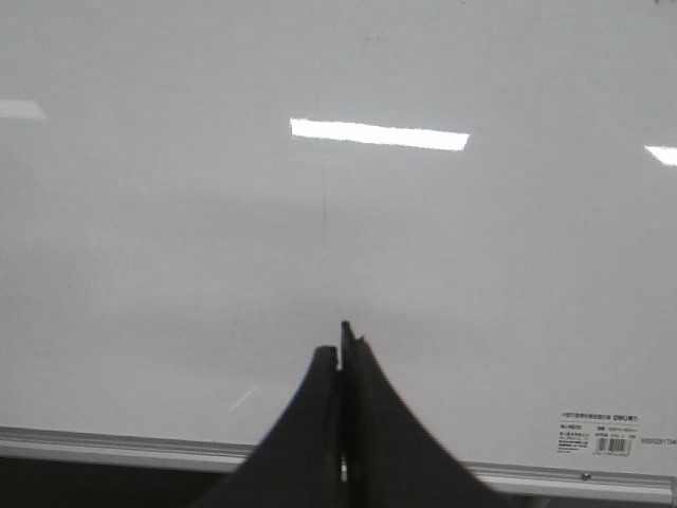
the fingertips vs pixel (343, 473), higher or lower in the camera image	higher
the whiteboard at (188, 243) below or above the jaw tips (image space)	above
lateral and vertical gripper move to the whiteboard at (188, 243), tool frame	left: 9.0 centimeters / down: 3.7 centimeters
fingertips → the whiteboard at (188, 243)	20.9 centimeters
